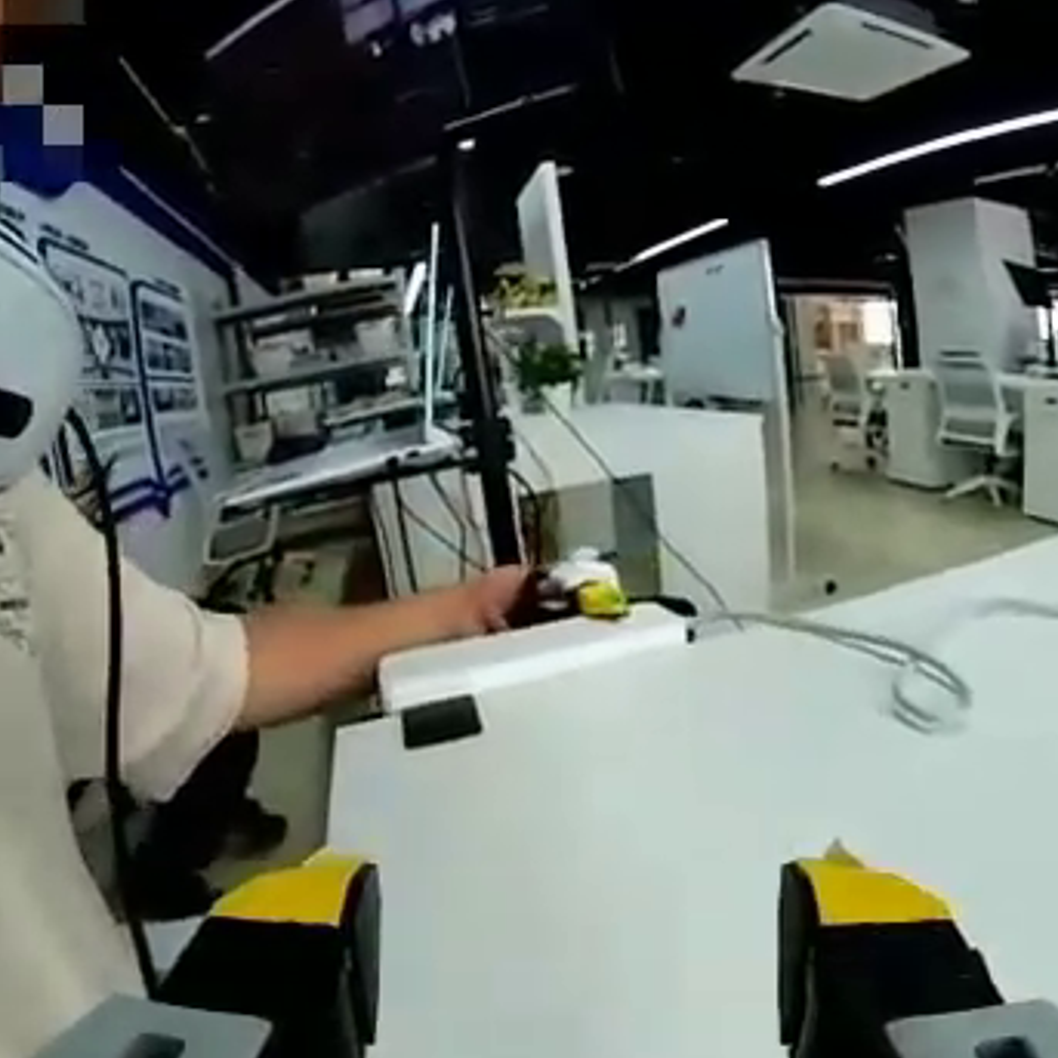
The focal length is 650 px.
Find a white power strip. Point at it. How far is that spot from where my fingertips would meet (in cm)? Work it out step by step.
Where the fingertips would meet: at (632, 840), depth ≈ 12.8 cm
White power strip: at (507, 658), depth ≈ 45.6 cm
Forward = object depth − fingertip depth = 45.6 − 12.8 = 32.8 cm
Right of the fingertips ≈ -6.1 cm
Down from the fingertips ≈ 0.4 cm
Total distance = √(forward² + right² + down²) = √(32.8² + (-6.1)² + 0.4²) = 33.4 cm
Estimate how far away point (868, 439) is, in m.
4.52
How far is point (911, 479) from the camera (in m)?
3.98
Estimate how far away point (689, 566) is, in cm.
205.3
